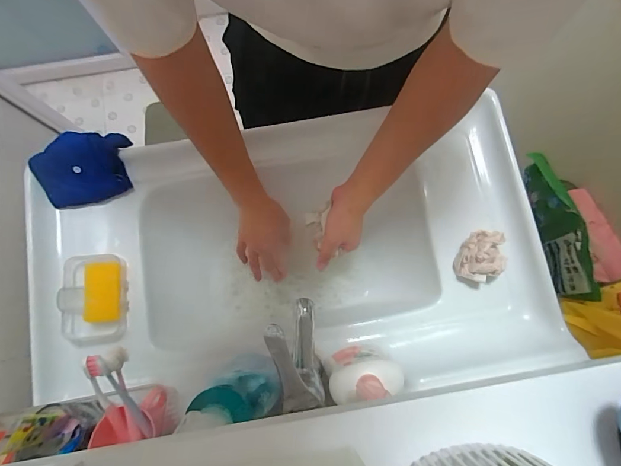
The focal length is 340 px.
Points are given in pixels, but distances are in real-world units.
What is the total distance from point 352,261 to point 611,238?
57.2 centimetres

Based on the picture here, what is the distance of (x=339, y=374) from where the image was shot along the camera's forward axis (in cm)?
44.3

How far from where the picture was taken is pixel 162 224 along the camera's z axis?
2.000ft

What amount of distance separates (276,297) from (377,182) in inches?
12.25

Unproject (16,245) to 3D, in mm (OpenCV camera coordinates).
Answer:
(-474, 21, 556)

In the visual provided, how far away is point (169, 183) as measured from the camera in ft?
2.040

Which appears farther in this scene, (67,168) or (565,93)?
(565,93)

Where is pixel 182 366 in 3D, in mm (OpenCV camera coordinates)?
(-213, 221, 571)

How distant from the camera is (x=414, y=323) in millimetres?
550

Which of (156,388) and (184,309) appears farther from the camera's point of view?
(184,309)

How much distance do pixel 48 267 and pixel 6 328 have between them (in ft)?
0.335

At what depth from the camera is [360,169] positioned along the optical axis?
51.2 cm

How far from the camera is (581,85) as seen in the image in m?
0.773

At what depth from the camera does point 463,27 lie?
0.324 meters

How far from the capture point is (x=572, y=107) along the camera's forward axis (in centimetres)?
80.0

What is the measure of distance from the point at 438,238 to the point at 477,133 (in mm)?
187

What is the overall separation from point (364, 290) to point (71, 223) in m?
0.522

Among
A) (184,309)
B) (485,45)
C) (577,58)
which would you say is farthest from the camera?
(577,58)

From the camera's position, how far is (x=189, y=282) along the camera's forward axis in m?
0.623

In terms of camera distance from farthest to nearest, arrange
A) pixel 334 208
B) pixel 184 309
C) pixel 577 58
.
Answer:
1. pixel 577 58
2. pixel 184 309
3. pixel 334 208

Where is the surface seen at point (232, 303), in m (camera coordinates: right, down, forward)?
(-0.147, 0.133, 0.649)

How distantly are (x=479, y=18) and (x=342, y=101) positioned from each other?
0.334 meters

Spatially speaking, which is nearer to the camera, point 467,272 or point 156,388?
point 156,388
